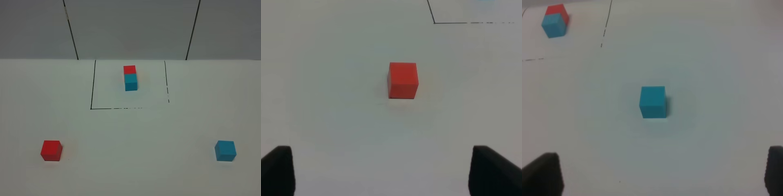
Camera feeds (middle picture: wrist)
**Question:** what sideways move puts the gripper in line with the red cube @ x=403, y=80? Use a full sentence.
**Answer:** Laterally, the red cube @ x=403, y=80 lies away from the gripper tips by 3 centimetres to the right.

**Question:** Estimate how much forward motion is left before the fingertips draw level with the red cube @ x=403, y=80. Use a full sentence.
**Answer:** Counting only the direction the gripper points, the red cube @ x=403, y=80 is ahead of the jaw tips by 24 centimetres.

